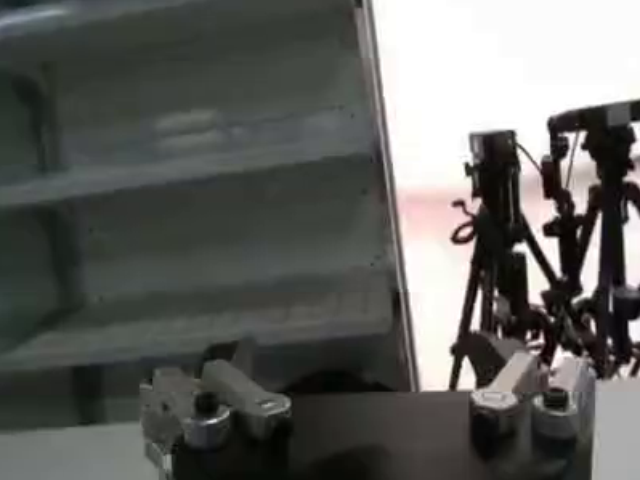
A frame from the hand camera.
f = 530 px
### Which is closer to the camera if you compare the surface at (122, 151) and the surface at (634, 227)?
surface at (634, 227)

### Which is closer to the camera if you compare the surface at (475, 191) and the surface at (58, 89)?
surface at (475, 191)

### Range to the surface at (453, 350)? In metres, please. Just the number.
1.45

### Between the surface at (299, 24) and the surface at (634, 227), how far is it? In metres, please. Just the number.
0.99

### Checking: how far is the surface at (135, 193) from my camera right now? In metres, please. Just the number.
1.48

